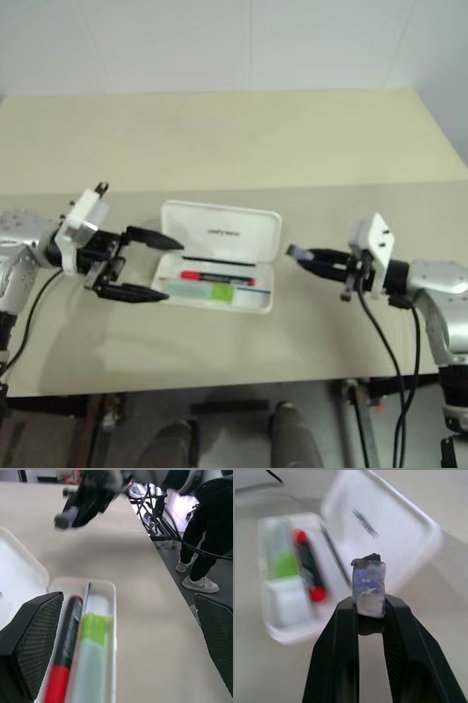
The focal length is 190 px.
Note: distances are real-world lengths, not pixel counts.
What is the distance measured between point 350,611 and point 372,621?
0.01 meters

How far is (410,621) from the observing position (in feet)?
0.23

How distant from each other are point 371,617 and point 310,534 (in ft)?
0.74

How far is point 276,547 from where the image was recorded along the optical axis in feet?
0.83

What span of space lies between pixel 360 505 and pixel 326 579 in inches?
3.62

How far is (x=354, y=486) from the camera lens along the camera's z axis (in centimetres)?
23.0

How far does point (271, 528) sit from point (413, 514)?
201mm

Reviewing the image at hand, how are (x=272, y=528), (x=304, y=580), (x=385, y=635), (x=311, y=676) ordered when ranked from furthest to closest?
(x=272, y=528)
(x=304, y=580)
(x=385, y=635)
(x=311, y=676)

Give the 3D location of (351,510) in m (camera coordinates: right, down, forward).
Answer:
(0.000, -0.091, 0.228)

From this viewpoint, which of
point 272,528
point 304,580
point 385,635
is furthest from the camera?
point 272,528

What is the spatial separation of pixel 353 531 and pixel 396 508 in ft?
0.19

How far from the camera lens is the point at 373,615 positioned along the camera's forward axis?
8.1cm

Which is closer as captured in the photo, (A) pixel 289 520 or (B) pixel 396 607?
(B) pixel 396 607

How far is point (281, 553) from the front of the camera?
240mm

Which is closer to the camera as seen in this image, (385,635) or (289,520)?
(385,635)

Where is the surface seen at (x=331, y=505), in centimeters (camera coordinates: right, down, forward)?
(-2.7, -10.9, 25.9)

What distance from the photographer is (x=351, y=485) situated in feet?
0.77

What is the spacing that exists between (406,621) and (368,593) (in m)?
0.02

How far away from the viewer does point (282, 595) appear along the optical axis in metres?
0.21

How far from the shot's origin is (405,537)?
164 millimetres

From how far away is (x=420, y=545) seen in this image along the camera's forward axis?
0.500 ft

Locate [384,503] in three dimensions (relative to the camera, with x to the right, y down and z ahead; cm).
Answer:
(3.2, -8.3, 18.9)
